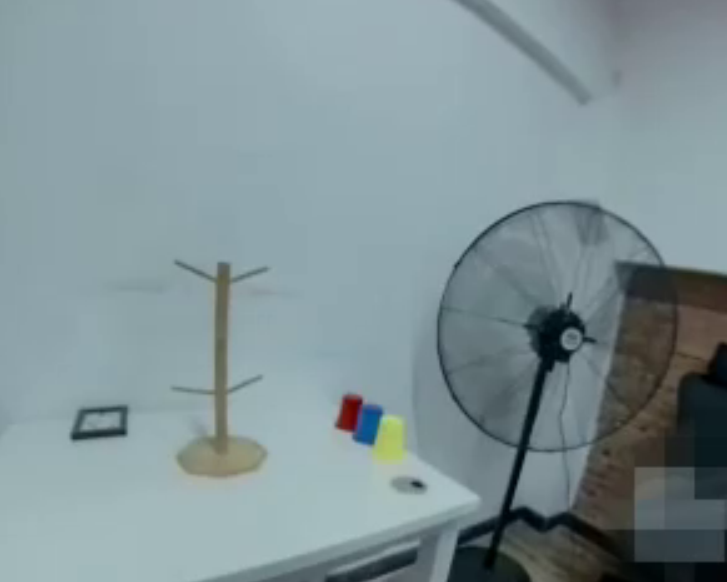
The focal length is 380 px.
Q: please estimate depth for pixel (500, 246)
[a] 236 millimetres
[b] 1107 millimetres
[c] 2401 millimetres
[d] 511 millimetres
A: b
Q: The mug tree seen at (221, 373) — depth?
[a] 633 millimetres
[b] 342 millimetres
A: a
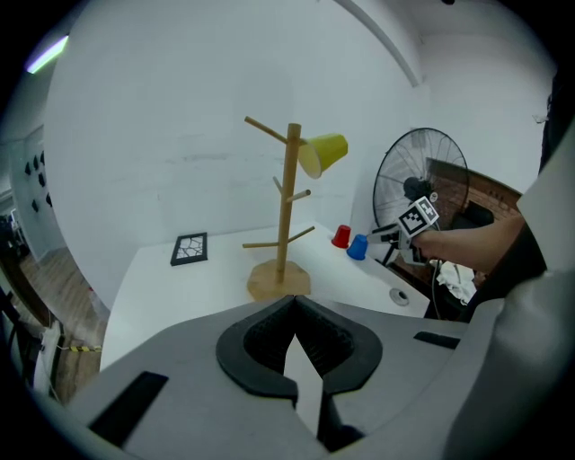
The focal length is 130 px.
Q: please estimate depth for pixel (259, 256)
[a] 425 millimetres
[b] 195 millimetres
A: a
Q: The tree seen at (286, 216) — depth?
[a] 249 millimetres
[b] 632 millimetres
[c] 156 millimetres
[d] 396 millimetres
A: a
